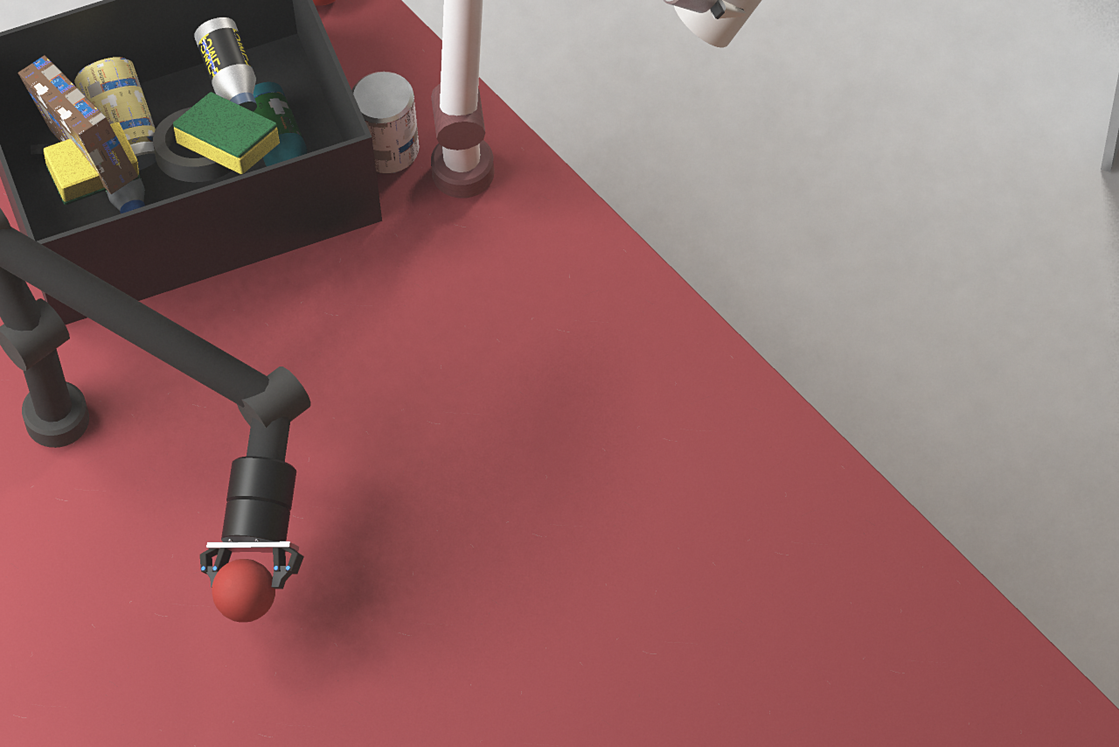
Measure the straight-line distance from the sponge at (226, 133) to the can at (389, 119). 0.19m.
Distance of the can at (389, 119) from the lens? 4.00m.
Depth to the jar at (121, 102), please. 4.00m.
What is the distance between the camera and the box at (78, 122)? 3.89m.
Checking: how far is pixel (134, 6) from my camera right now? 4.05m.
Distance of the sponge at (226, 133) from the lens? 3.94m.
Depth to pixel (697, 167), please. 4.85m.
